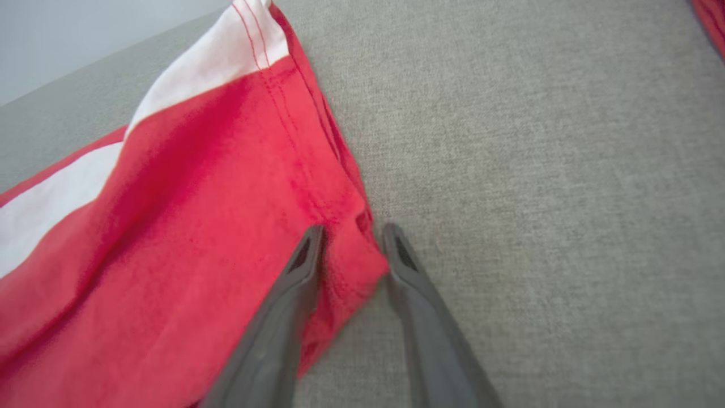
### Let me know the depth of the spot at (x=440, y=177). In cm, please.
10.7 cm

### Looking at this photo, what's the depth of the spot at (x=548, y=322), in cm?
8.2 cm

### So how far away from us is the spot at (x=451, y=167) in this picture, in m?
0.107 m

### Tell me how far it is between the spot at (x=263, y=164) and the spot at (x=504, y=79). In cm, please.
11.5 cm

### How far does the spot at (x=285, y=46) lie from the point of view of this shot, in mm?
148 mm

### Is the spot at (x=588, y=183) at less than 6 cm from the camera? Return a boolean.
false

